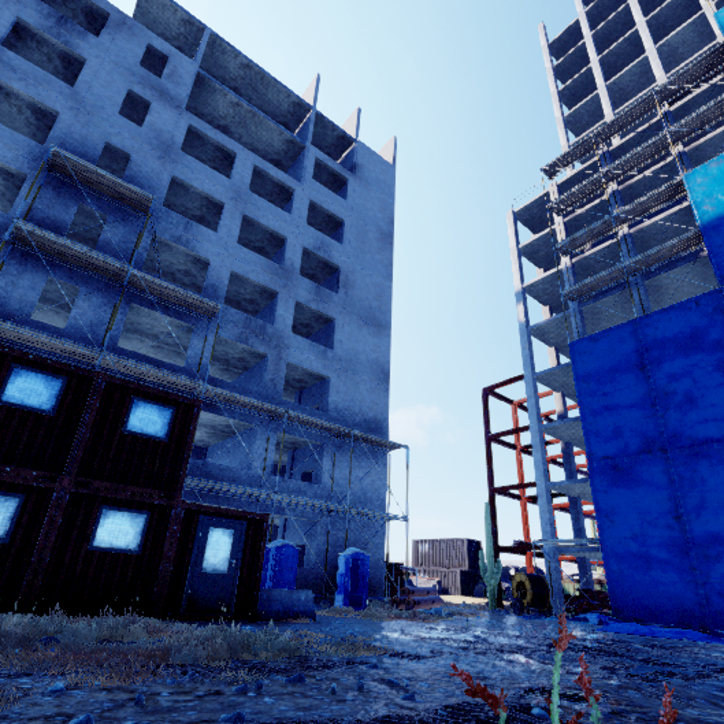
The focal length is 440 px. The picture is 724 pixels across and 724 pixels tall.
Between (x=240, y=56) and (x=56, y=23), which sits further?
(x=240, y=56)

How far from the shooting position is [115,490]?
986 centimetres

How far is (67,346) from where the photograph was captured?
16019mm

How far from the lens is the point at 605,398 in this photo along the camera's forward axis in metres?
25.8

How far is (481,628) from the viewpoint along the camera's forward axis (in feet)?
43.9

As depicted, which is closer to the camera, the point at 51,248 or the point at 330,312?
the point at 51,248

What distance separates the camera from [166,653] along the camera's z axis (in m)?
5.30

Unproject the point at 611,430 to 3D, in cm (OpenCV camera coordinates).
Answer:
(1397, 391, 2492)

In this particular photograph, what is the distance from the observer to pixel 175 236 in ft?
71.9

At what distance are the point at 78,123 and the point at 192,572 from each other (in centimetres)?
2134

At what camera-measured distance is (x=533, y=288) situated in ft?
118

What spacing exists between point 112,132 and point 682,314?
30736 millimetres

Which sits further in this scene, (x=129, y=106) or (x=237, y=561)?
(x=129, y=106)

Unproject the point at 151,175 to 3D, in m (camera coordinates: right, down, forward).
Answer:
(-10.63, -9.29, 22.17)

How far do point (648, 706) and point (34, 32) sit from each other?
3149cm

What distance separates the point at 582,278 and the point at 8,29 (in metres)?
37.1

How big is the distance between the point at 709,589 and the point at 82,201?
3265 centimetres

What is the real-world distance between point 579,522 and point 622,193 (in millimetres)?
23429

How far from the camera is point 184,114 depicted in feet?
81.4

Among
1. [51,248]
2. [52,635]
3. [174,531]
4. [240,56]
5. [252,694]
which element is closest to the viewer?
[252,694]

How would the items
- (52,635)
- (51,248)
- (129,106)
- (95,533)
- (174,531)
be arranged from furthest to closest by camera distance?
(129,106) > (51,248) > (174,531) > (95,533) > (52,635)

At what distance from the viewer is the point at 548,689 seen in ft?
17.6

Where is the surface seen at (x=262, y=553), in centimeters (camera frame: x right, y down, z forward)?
(-265, 505, 1120)
